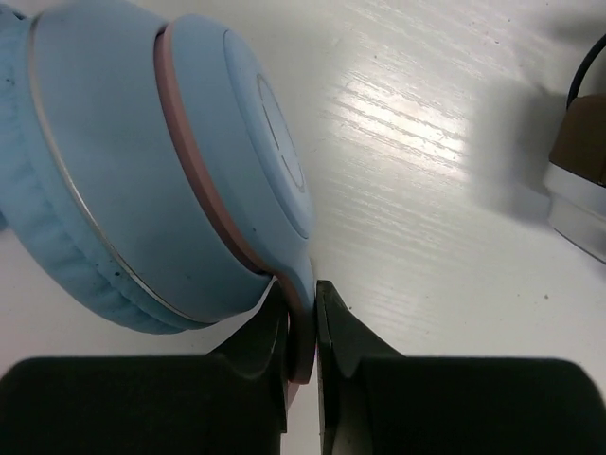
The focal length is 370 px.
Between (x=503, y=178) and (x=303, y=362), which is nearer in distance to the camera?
(x=303, y=362)

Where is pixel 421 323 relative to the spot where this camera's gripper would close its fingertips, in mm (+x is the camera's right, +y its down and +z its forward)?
(55, 21, 24)

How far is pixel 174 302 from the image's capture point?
0.09 metres

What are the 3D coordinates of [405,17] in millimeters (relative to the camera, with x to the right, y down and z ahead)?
(34, -76, 130)

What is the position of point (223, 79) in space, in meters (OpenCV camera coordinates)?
(-0.020, -0.035, 0.085)

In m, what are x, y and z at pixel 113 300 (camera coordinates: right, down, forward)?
(-0.045, 0.015, 0.084)

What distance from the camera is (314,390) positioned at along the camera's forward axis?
18.3 cm

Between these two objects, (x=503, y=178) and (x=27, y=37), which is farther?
(x=503, y=178)

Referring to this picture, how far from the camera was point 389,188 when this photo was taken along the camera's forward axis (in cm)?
15.1

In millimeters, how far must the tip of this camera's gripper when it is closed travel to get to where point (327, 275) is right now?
18

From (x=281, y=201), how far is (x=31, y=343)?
0.16m

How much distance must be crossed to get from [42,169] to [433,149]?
127mm

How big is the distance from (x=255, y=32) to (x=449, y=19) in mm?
69

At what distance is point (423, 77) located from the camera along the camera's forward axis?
0.450 feet

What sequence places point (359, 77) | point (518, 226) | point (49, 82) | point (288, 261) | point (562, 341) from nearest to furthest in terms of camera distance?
point (49, 82) < point (288, 261) < point (359, 77) < point (518, 226) < point (562, 341)

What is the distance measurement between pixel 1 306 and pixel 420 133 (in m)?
0.20

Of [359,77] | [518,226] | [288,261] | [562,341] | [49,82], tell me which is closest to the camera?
[49,82]

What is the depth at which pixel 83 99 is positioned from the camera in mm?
74

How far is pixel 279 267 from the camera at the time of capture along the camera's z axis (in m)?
0.10

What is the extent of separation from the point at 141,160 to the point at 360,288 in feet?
0.37

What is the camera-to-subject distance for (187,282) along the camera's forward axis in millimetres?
88

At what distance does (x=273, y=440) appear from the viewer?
0.08 metres

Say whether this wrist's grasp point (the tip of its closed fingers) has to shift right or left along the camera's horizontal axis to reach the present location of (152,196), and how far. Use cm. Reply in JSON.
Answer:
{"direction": "left", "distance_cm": 3.1}

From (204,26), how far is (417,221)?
0.11 meters

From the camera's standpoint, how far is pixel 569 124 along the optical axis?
118 mm

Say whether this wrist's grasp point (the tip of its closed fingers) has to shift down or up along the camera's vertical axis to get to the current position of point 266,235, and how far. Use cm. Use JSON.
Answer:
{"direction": "up", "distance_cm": 2.1}

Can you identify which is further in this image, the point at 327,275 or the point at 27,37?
the point at 327,275
